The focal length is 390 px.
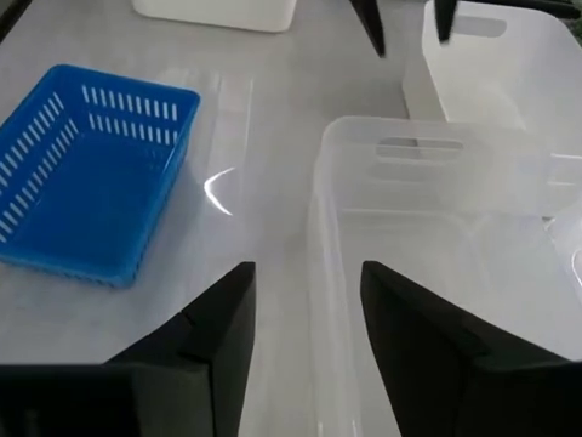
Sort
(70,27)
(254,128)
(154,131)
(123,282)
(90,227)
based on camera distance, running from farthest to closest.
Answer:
(70,27) → (254,128) → (154,131) → (90,227) → (123,282)

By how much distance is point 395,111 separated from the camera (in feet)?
1.307

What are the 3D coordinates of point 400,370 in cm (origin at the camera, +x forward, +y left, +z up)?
(8.2, -2.2, -3.1)

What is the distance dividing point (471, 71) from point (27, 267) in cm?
45.1

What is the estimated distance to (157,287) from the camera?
267mm

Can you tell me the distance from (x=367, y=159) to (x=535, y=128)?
24.3 centimetres

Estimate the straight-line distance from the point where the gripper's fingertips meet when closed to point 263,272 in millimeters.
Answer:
177

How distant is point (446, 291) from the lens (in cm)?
29.2

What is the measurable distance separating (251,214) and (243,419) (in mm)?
144

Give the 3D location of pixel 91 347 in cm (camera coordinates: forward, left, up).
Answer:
(24.0, 12.3, -8.0)

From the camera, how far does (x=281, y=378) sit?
245 mm

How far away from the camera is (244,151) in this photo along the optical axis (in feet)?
1.133

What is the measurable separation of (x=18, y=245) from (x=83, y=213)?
0.152 ft

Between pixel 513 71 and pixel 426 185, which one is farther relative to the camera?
pixel 513 71

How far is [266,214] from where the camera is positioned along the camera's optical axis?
0.311m

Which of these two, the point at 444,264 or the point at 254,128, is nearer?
the point at 444,264

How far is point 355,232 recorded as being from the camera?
12.21 inches

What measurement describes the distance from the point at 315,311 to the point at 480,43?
12.94 inches

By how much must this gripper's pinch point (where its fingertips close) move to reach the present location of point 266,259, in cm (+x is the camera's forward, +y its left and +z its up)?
(18.0, 2.6, -1.1)

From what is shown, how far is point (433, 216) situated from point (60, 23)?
0.426 m

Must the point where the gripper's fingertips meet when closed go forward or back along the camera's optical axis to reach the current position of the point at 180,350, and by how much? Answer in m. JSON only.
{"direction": "back", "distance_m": 0.047}

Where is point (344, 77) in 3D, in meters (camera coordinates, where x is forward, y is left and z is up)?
(0.420, -0.057, 0.149)

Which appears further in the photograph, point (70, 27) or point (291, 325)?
point (70, 27)

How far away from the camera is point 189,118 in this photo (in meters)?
0.287

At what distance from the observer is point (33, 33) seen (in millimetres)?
399

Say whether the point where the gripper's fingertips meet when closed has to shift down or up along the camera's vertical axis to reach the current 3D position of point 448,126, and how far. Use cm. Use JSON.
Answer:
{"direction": "up", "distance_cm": 7.5}

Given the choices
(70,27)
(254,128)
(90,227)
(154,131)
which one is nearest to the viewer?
(90,227)
